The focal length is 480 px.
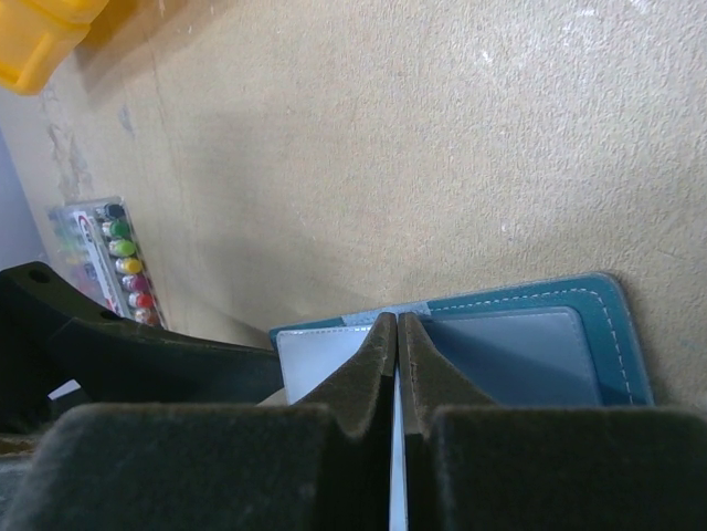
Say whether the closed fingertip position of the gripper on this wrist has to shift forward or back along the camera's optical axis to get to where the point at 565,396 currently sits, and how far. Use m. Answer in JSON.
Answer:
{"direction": "back", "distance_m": 0.036}

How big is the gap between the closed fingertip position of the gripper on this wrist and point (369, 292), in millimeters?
20

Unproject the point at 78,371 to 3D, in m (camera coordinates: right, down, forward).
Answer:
(-0.109, 0.042, 0.202)

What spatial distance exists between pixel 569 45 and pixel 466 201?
43 millimetres

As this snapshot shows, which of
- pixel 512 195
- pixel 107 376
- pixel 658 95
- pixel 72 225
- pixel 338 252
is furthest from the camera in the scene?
pixel 72 225

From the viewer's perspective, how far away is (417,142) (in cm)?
12.9

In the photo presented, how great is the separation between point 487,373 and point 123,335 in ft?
0.468

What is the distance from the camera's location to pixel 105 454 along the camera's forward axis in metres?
0.033

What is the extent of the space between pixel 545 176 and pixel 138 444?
9.7cm

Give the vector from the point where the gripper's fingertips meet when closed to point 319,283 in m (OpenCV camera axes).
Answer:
(-0.026, -0.011, 0.036)

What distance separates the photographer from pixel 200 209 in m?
0.241

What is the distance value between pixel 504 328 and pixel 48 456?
0.348 feet

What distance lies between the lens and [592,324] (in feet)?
0.340

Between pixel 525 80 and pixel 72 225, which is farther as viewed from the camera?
pixel 72 225

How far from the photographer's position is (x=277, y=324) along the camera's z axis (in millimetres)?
220

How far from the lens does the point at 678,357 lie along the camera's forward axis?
9.4 centimetres

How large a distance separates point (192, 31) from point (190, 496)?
0.659 feet

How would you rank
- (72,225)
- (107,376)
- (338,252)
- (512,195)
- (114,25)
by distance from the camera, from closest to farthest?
(512,195) < (338,252) < (107,376) < (114,25) < (72,225)

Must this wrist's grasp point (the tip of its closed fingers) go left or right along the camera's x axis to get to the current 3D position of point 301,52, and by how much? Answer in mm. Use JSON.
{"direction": "left", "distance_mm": 30}

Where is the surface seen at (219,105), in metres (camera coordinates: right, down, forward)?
(-0.053, -0.063, 0.197)

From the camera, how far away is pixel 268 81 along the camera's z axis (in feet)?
0.553

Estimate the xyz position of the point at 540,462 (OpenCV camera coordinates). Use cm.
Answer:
(1.2, 1.3, 3.0)

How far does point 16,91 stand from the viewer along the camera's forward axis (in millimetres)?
276

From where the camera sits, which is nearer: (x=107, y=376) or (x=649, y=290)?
(x=649, y=290)

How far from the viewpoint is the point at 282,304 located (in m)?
0.212

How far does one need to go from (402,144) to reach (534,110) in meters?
0.040

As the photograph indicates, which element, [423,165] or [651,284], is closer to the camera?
[651,284]
